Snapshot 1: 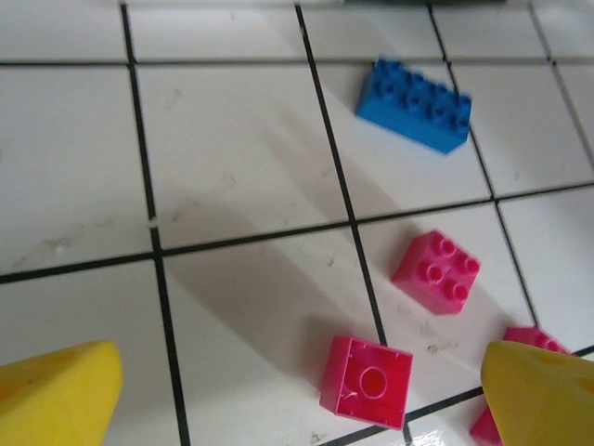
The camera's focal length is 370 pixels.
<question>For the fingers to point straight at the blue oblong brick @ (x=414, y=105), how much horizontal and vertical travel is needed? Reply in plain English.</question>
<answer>For a straight-on approach to the blue oblong brick @ (x=414, y=105), shift the end effector 0.063 metres right and 0.042 metres up.</answer>
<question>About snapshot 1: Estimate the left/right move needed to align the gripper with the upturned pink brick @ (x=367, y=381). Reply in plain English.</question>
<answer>With respect to the gripper tips, the lateral displacement of the upturned pink brick @ (x=367, y=381) is 0.030 metres right.</answer>
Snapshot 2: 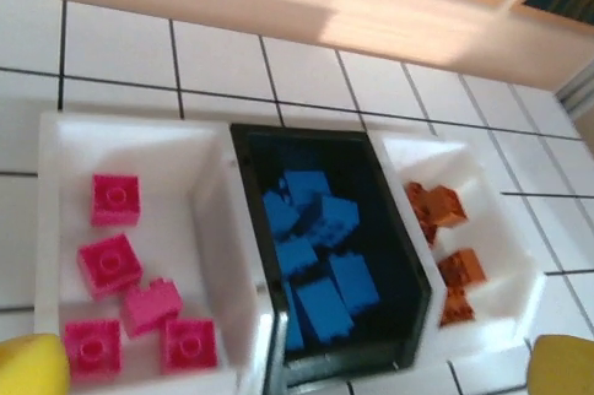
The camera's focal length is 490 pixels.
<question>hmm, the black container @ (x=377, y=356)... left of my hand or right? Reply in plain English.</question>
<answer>Measured against the claw, the black container @ (x=377, y=356) lies right.</answer>
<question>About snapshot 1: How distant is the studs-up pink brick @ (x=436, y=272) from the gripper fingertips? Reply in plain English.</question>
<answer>The studs-up pink brick @ (x=436, y=272) sits 0.110 metres from the gripper's fingertips.</answer>
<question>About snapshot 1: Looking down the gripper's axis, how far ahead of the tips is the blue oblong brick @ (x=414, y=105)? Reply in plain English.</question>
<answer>The axial distance from the jaws to the blue oblong brick @ (x=414, y=105) is 0.140 metres.</answer>
